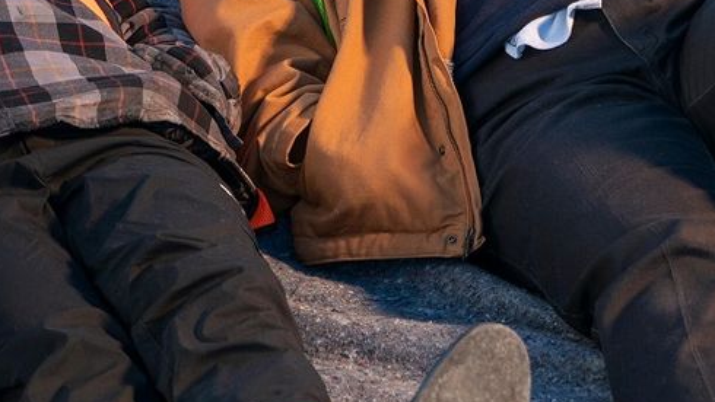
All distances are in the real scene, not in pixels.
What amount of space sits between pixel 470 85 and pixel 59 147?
0.75 metres

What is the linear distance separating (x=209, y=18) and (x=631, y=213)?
2.82ft

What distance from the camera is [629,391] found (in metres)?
2.40

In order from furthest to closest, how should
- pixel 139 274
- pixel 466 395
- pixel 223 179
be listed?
pixel 223 179, pixel 139 274, pixel 466 395

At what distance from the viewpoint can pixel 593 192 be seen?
2617 millimetres

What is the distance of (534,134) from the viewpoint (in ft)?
9.06

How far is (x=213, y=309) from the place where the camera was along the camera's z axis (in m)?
2.26

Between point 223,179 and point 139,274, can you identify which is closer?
point 139,274

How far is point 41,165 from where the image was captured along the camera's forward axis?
2475 millimetres

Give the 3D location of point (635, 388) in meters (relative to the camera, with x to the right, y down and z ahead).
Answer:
(0.35, 0.24, 2.39)

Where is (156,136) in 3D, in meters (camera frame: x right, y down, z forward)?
(-0.29, -0.09, 2.62)

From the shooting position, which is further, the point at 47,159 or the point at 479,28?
the point at 479,28

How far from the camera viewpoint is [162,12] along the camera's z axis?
2.96 m

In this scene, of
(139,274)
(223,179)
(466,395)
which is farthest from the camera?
(223,179)

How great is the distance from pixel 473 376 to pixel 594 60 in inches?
46.5

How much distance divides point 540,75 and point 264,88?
443 mm

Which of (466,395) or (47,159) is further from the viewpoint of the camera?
(47,159)

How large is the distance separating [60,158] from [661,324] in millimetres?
831

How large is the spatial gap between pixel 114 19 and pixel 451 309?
69 cm

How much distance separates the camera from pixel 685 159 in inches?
105

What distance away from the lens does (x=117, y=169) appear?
2.50m

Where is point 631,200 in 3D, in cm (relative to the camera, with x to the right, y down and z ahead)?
(38, 0, 258)

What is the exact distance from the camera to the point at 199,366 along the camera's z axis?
2184mm
